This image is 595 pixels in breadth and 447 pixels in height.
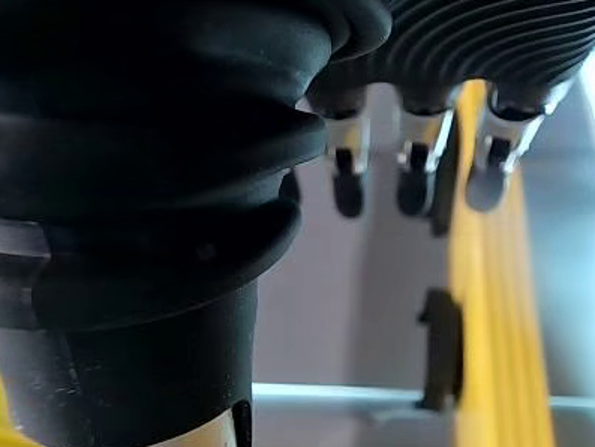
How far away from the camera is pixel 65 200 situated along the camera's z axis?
2.20 inches

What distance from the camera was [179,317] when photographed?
0.075 m

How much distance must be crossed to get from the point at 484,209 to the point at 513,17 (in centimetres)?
9.7

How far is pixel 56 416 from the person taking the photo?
78mm

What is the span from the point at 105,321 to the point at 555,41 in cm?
10.7

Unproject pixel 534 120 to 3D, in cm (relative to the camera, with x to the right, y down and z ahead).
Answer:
(7.9, -3.5, 14.8)

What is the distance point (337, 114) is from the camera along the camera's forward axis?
0.499 ft

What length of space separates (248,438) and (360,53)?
0.083 m

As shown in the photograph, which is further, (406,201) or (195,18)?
(406,201)

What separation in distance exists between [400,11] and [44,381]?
0.094 metres

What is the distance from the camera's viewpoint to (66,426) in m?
0.079

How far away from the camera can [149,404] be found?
79 millimetres

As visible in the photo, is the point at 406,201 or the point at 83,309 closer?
the point at 83,309

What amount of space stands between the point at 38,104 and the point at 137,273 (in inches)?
0.89

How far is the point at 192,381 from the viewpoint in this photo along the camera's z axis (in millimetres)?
81

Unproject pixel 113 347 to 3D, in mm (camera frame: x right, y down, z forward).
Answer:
(-28, 19, 74)

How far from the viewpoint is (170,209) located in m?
0.062

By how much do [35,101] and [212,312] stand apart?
1.53 inches

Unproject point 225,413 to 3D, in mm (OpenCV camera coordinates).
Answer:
(-14, 37, 88)

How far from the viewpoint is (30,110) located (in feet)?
0.180

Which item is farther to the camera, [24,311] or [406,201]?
[406,201]
